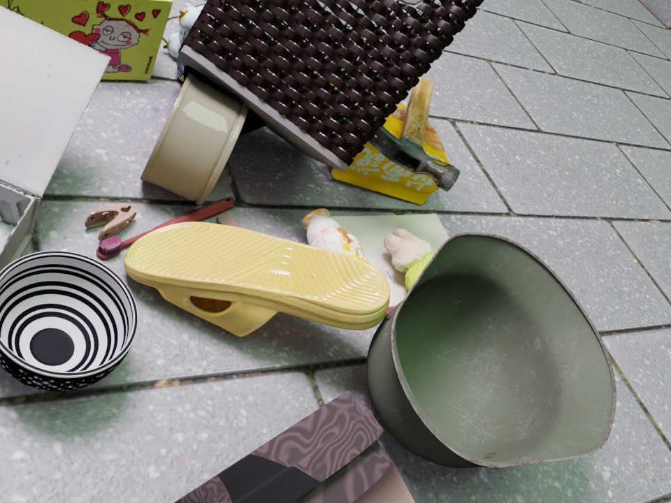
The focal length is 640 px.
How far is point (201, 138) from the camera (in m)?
0.676
